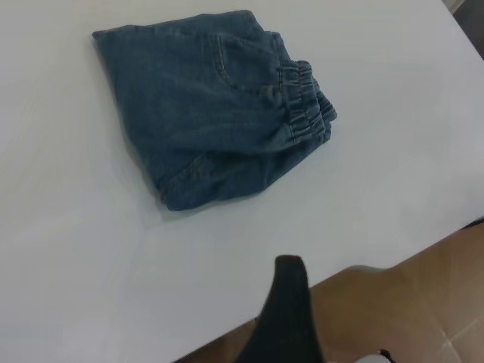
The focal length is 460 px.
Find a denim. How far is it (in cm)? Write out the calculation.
Location: (222, 113)
Edge pixels: (125, 129), (310, 66)
Span in pixels = √((310 − 125)² + (129 − 66)²) = 195 px
Actual span ≈ 24.8 cm
Depth = focal length × actual span / span in pixels = 460 × 24.8 / 195 = 58.5 cm
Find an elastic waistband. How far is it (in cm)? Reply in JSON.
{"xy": [311, 113], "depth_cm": 56.3}
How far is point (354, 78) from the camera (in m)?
0.703
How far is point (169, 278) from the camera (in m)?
0.496
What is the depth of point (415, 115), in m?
0.713
